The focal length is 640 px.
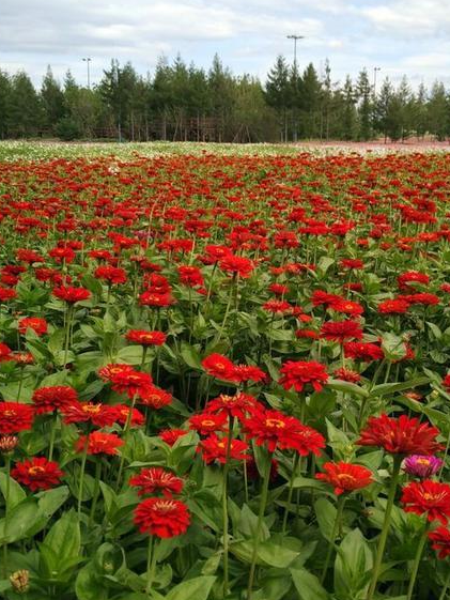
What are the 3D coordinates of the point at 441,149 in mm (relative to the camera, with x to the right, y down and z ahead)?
(10248, -7120, 29947)

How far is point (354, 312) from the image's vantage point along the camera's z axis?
3443mm

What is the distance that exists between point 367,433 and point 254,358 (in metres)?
2.46

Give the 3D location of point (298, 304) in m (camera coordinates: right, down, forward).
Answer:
(0.54, 0.03, 4.71)

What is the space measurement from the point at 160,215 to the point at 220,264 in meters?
3.36

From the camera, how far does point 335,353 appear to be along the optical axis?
3694 mm

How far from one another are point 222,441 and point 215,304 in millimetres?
2466

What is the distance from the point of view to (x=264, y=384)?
3.55 metres

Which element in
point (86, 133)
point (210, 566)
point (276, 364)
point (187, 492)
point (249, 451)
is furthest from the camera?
point (86, 133)

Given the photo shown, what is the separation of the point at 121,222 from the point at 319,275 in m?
1.98

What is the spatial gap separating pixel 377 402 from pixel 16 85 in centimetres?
7075

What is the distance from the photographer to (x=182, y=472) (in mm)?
2290

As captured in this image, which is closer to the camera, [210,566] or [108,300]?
[210,566]

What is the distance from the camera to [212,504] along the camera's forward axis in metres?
2.17

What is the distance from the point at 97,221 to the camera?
5142mm

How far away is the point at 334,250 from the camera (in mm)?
5860

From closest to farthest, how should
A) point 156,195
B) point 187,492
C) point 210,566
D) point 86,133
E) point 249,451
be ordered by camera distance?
point 210,566, point 187,492, point 249,451, point 156,195, point 86,133

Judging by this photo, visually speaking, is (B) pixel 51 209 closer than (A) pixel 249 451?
No

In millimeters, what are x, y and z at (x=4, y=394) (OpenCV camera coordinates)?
(-941, 403, 2802)

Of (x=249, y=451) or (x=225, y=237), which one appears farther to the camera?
(x=225, y=237)

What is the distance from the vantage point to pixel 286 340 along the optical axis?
152 inches

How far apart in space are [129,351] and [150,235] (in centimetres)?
363

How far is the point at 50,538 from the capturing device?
6.26ft
